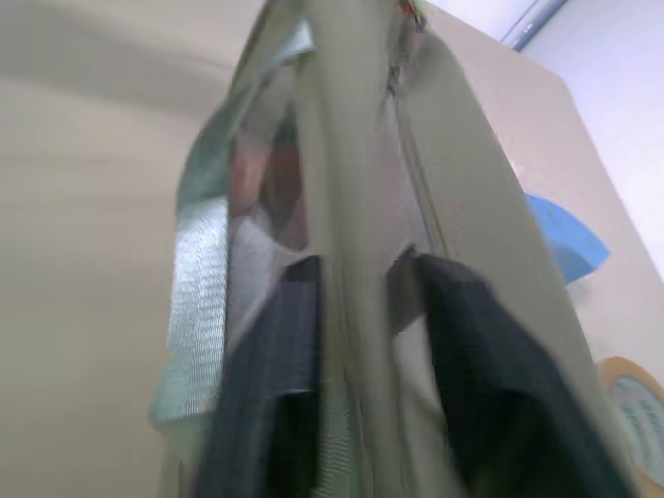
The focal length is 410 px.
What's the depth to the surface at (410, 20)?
Approximately 13.8 cm.
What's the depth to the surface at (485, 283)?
Approximately 8.3 cm.
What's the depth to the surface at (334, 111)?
Approximately 10.7 cm.
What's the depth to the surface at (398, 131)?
Approximately 11.9 cm.
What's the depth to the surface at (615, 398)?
Approximately 33.1 cm.
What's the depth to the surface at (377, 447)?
Approximately 7.7 cm.
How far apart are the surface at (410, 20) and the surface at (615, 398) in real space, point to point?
Straight line: 34.8 cm.
